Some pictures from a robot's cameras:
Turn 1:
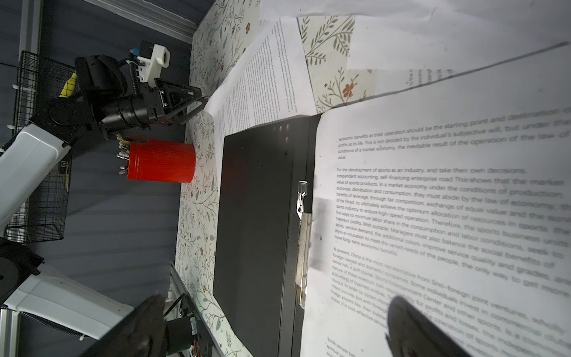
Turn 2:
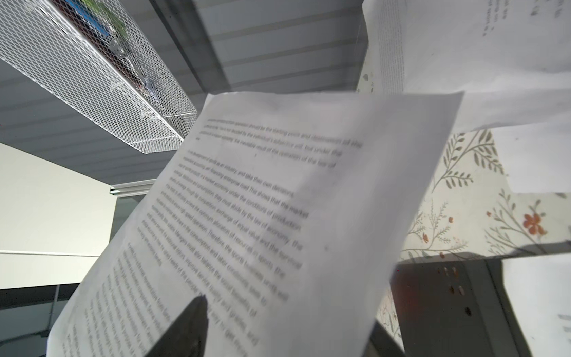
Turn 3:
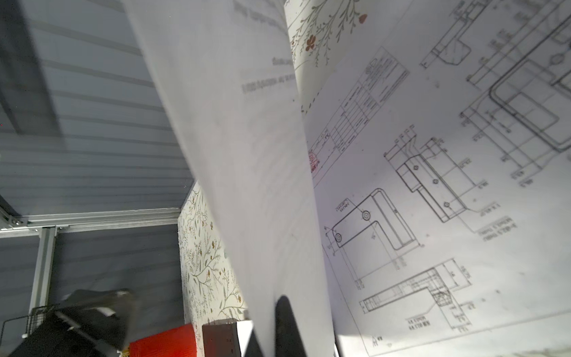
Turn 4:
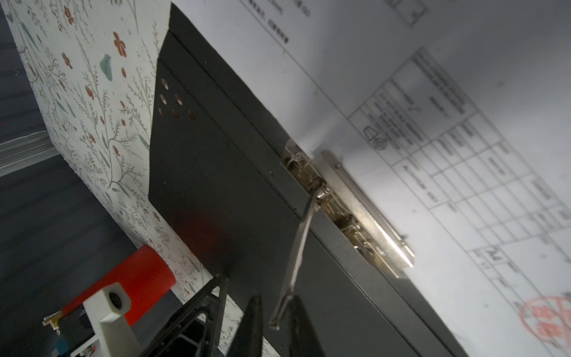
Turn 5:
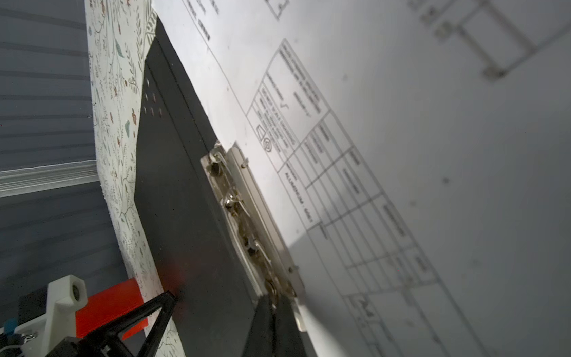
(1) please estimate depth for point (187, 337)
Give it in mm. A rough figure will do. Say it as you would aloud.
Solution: Two hundred fifty-nine millimetres
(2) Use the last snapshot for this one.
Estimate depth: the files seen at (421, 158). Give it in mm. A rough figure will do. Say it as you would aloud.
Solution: Fifty-eight millimetres
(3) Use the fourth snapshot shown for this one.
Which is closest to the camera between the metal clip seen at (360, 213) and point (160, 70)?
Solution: The metal clip seen at (360, 213)
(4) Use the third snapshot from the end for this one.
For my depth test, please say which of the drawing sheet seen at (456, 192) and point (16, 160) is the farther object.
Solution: Point (16, 160)
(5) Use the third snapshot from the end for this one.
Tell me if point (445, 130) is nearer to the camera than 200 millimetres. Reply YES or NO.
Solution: YES
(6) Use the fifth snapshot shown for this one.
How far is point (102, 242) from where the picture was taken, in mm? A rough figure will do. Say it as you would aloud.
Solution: Six hundred twenty-six millimetres
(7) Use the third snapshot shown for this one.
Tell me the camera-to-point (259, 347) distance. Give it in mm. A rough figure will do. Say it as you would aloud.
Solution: Sixty-five millimetres
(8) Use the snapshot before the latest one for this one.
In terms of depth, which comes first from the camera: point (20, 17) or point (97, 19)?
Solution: Point (97, 19)
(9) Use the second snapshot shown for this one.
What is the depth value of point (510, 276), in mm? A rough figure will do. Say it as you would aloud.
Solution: One hundred sixty millimetres
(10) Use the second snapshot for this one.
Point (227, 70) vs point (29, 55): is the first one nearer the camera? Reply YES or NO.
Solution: NO
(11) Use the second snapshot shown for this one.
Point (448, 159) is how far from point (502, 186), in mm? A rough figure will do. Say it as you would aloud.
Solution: Fifty-seven millimetres
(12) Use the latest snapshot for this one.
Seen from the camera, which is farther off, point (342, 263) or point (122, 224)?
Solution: Point (122, 224)
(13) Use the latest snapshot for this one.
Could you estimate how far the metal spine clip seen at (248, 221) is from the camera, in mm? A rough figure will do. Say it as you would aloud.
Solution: One hundred thirteen millimetres
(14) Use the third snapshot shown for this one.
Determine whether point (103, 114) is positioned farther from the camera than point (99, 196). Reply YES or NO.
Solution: NO
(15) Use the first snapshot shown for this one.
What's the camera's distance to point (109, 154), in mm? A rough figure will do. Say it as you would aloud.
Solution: Six hundred fifty-one millimetres
